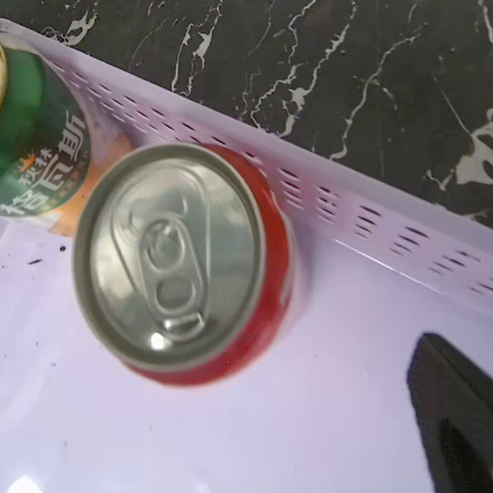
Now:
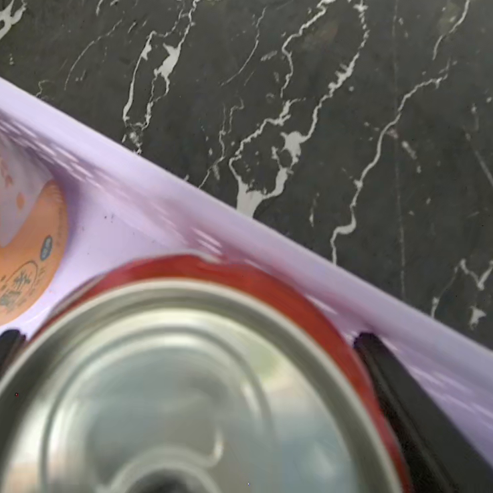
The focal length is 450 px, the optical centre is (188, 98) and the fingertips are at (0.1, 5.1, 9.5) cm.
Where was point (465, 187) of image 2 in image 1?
[432, 117]
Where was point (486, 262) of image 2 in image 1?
[447, 171]
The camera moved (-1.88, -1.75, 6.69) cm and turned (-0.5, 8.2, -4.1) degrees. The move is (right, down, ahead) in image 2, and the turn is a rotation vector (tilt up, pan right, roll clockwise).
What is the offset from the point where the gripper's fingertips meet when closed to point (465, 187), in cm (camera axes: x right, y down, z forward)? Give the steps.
Same point in image 1: (432, 117)
Lens distortion: small
Without the rotation = (432, 117) rotated by (0.5, -8.2, 4.1) degrees = (352, 126)
Disparity in x = 352 − 465 = -113 px
Pixels from centre = 352 − 188 = 164 px
Depth = (focal length × move right − pixels from centre × move ahead) / disparity = (450 × (-1.88) − 164 × 6.69) / (-113) = (-846 − 1097.16) / (-113) = -1943.16 / (-113) = 17.2 cm
Right of the camera ≈ 10.6 cm
Down from the camera ≈ 3.2 cm
From the fingertips = (right, down, depth) − fingertips = (10.6, 3.2, 17.2) − (0.1, 5.1, 9.5) = (10.5, -1.9, 7.7) cm
Would the fingertips close on that exact spot? no
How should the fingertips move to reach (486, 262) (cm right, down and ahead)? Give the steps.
Same point in image 1: (447, 171)
Lens distortion: small
Without the rotation = (447, 171) rotated by (0.5, -8.2, 4.1) degrees = (362, 177)
Disparity in x = 362 − 486 = -124 px
Pixels from centre = 362 − 188 = 174 px
Depth = (focal length × move right − pixels from centre × move ahead) / disparity = (450 × (-1.88) − 174 × 6.69) / (-124) = (-846 − 1164.06) / (-124) = -2010.06 / (-124) = 16.2 cm
Right of the camera ≈ 10.8 cm
Down from the camera ≈ 5.5 cm
From the fingertips = (right, down, depth) − fingertips = (10.8, 5.5, 16.2) − (0.1, 5.1, 9.5) = (10.7, 0.4, 6.7) cm
Would the fingertips close on that exact spot? no
